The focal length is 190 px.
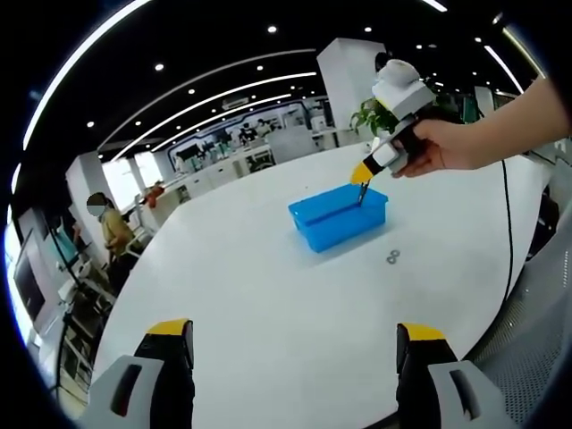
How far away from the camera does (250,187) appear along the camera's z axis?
810 mm

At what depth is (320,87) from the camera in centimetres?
417.2

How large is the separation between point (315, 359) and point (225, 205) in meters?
0.657

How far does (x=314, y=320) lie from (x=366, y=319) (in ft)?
0.214

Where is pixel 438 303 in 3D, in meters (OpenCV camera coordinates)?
(0.177, 0.089, 0.175)

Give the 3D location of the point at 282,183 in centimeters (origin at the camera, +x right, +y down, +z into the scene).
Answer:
(-5.5, -19.1, 72.2)

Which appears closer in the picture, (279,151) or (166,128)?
(279,151)

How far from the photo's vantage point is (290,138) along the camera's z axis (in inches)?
65.37

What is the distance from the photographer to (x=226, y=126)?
4340mm

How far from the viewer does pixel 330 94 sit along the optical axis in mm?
2995

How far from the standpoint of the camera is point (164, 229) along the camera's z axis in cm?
71.7

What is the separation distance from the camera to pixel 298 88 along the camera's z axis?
4.206 meters

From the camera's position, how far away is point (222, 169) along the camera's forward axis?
2.421 m

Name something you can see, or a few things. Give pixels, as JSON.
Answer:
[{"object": "container", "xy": [340, 217]}, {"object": "tweezers", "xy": [361, 193]}]

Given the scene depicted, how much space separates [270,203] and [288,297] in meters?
0.372

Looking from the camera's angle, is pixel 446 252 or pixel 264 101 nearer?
pixel 446 252

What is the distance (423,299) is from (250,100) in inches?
224.82

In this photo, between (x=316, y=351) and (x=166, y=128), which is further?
(x=166, y=128)
